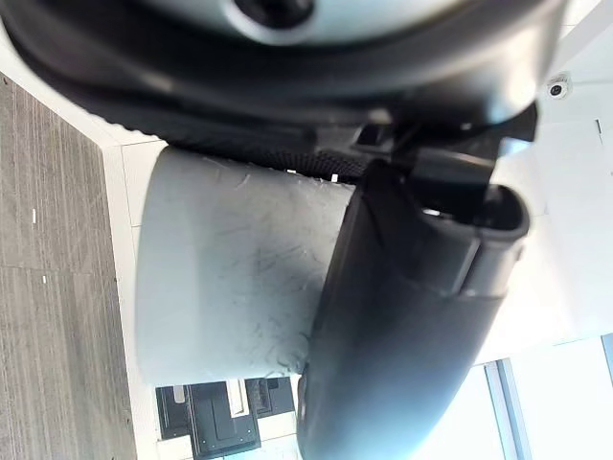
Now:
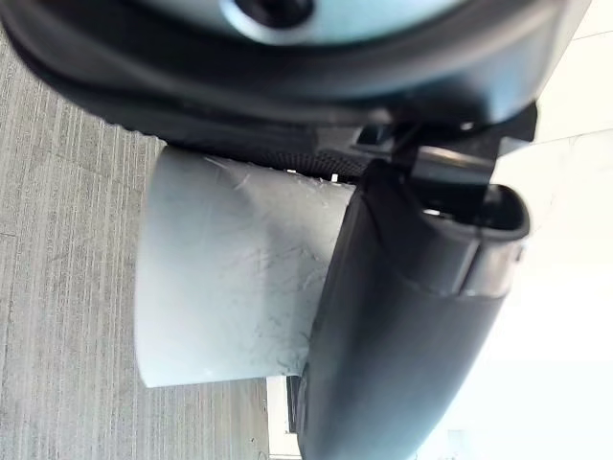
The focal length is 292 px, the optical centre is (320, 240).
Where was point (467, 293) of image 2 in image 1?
on the gripper
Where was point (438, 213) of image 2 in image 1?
on the gripper
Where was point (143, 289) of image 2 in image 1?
moved
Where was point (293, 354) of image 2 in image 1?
moved
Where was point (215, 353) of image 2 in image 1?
moved
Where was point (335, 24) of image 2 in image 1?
moved
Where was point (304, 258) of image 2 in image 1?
moved
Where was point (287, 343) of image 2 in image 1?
moved
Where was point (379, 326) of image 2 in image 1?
on the gripper
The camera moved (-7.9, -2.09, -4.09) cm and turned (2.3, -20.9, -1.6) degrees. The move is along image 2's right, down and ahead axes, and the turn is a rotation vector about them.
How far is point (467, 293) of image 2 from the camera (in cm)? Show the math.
In image 1: it moves with the camera, so can't triangulate
Depth by eye: about 5.7 cm
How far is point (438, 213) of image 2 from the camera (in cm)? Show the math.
In image 1: it moves with the camera, so can't triangulate
Depth by eye: about 6.0 cm
